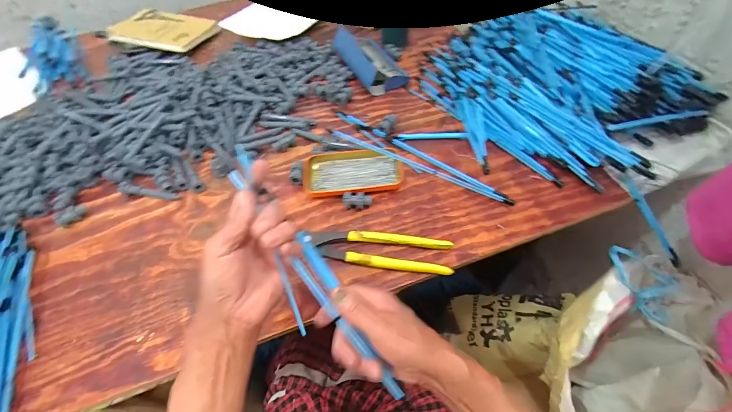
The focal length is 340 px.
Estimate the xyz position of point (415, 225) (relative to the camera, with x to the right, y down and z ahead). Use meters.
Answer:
(0.070, 0.027, 0.478)

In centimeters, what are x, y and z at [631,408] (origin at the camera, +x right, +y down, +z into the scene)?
(40.1, 30.6, 51.1)

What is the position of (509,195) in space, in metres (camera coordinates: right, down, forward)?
(0.212, -0.016, 0.502)

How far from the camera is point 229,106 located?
62.4cm

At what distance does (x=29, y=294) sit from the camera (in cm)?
45.9

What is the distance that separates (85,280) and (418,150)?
1.696ft

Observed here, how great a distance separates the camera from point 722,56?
1.716 feet

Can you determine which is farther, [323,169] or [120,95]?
[120,95]

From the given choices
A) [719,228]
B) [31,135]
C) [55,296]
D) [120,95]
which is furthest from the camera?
[120,95]

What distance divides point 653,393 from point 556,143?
1.278 ft

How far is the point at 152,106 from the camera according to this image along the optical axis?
24.12 inches

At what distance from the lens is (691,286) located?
2.095 feet

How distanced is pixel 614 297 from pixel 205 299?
56.0 cm

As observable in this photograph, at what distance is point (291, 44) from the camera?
29.29 inches

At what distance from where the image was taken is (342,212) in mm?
490

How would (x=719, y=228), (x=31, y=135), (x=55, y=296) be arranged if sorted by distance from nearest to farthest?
(x=719, y=228) < (x=55, y=296) < (x=31, y=135)

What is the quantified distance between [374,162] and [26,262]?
518 mm

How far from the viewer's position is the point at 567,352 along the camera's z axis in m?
0.447

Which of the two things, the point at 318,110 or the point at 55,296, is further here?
the point at 318,110

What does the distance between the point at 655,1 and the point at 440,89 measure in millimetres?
396

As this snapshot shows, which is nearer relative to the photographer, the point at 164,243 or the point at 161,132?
the point at 164,243

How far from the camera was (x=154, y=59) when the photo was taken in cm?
78.9

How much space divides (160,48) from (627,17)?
998 mm
